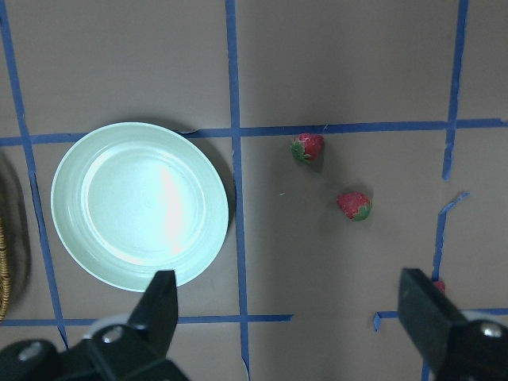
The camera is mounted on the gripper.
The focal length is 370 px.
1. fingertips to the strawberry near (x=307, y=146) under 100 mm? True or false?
false
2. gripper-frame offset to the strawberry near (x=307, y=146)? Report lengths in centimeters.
right 3.2 cm / up 3.5 cm / forward 23.7 cm
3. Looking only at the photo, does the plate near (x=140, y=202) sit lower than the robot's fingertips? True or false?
false
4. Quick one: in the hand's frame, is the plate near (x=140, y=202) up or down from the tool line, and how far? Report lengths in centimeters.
down 3.2 cm
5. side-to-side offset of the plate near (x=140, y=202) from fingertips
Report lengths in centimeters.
left 15.6 cm
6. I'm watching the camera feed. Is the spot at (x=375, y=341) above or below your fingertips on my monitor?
below
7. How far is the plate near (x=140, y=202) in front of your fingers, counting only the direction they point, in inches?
about 10.4 in
